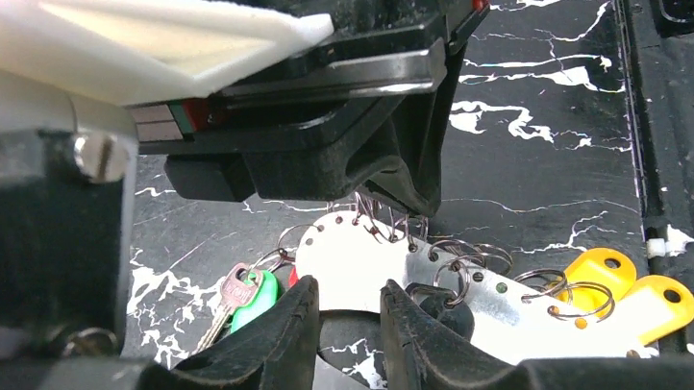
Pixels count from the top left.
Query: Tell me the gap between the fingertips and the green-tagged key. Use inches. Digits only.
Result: 2.7
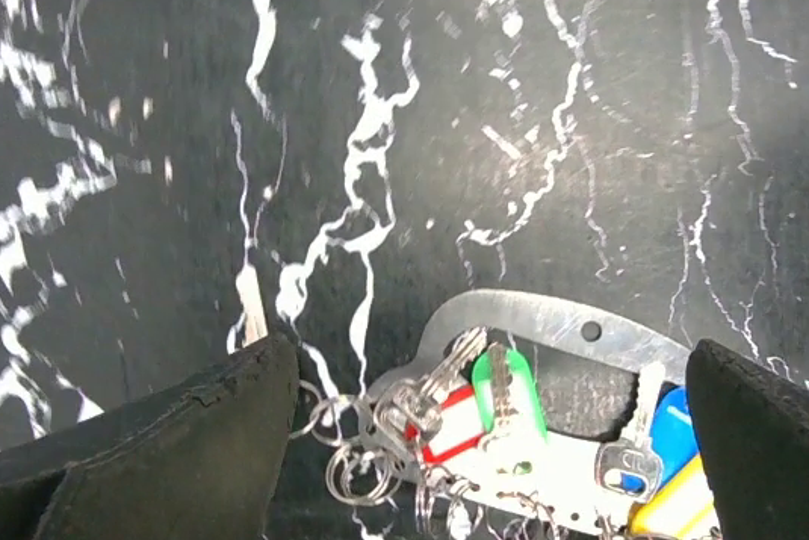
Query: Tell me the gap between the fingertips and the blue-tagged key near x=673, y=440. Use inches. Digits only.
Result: 5.2
